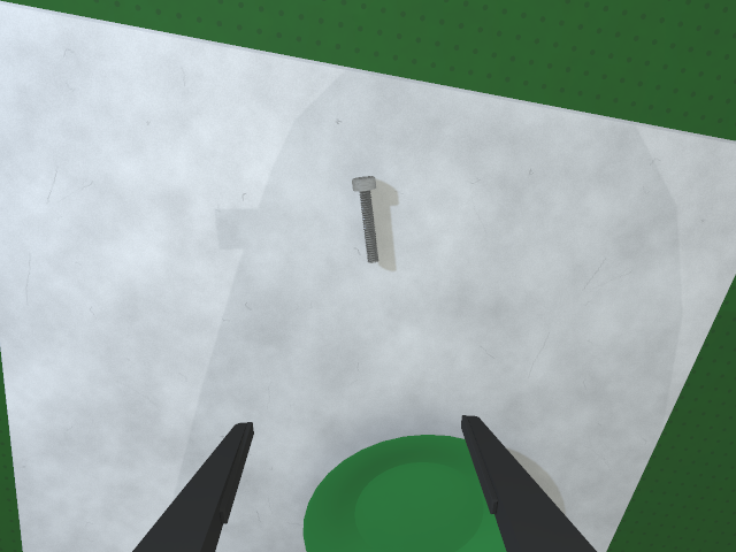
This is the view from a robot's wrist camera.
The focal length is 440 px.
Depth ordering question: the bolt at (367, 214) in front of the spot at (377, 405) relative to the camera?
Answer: Yes
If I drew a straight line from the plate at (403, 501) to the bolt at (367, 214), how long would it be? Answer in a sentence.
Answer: The distance separating the plate at (403, 501) and the bolt at (367, 214) is roughly 25 cm.
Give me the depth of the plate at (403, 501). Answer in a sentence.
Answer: The photo places the plate at (403, 501) at a depth of 37 cm.
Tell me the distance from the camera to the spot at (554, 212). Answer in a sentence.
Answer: From where the picture was taken, the spot at (554, 212) is about 29 cm away.
